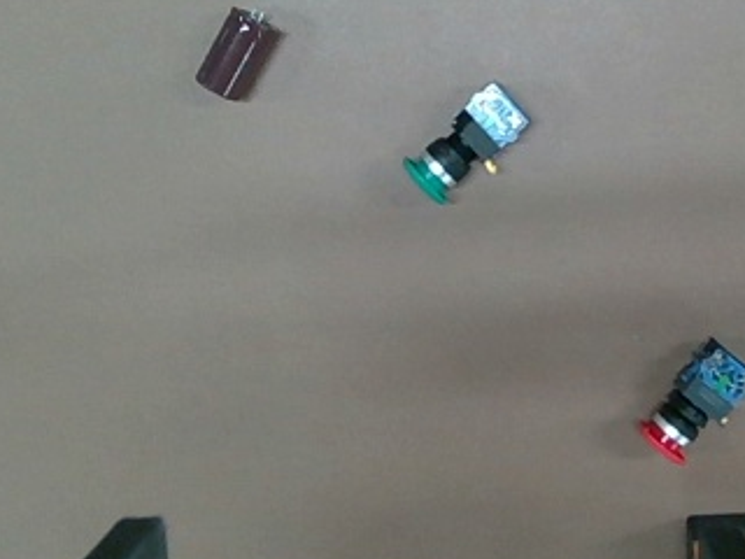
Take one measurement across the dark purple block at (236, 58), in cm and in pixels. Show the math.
Actual size ≈ 5.5 cm
Edges: (218, 94), (260, 14)
Apparent size = √((260 - 218)² + (94 - 14)²) = 90 px
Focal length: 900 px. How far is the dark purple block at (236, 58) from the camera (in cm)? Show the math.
Distance = focal length × actual size / apparent size = 900 × 5.5 / 90 = 55.0 cm
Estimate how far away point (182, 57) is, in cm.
56.9
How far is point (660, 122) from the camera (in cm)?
56.8
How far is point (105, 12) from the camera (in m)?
0.566
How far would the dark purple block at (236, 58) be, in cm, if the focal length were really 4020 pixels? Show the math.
Distance = focal length × actual size / apparent size = 4020 × 5.5 / 90 = 245.7 cm
